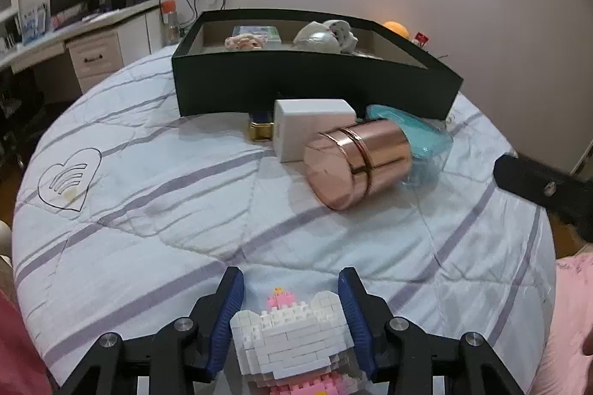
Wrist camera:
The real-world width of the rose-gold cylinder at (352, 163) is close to 0.04 meters.
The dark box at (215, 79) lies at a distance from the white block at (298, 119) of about 0.08 meters.
